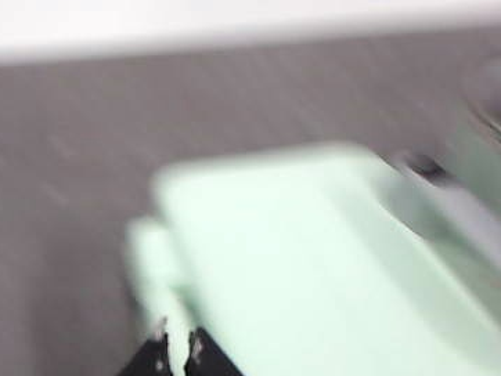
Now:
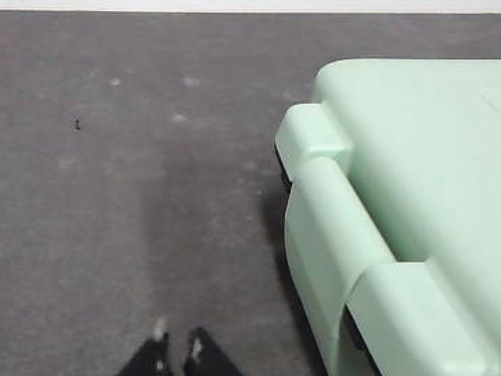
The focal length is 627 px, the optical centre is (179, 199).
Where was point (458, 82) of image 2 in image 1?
[265, 190]
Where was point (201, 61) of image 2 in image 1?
[71, 122]
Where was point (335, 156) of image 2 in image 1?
[169, 282]
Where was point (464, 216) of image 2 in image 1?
[252, 347]
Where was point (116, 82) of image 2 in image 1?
out of view
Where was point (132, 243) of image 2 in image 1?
[19, 344]
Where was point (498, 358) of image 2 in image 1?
out of view
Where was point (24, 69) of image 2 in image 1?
out of view
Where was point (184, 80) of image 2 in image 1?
[56, 148]
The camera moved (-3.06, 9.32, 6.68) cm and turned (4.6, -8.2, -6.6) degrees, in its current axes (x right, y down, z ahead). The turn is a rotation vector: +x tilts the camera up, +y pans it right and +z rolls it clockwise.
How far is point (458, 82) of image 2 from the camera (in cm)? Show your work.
Match in image 1: (265, 190)
Lens distortion: small
Without the rotation = (265, 190) rotated by (-4.6, 8.2, 6.6) degrees = (357, 256)
Shift in y = 256 - 82 = 174 px
Pixels from centre = 256 - 199 = 57 px
Depth = (focal length × move down - pixels from centre × move ahead) / shift = (627 × 9.32 - 57 × 6.68) / 174 = (5843.64 - 380.76) / 174 = 5462.88 / 174 = 31.4 cm
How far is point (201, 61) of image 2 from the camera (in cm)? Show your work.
Match in image 1: (71, 122)
Lens distortion: small
Without the rotation = (71, 122) rotated by (-4.6, 8.2, 6.6) degrees = (169, 167)
Shift in y = 167 - 61 = 106 px
Pixels from centre = 167 - 199 = -32 px
Depth = (focal length × move down - pixels from centre × move ahead) / shift = (627 × 9.32 - (-32) × 6.68) / 106 = (5843.64 - (-213.76)) / 106 = 6057.4 / 106 = 57.1 cm
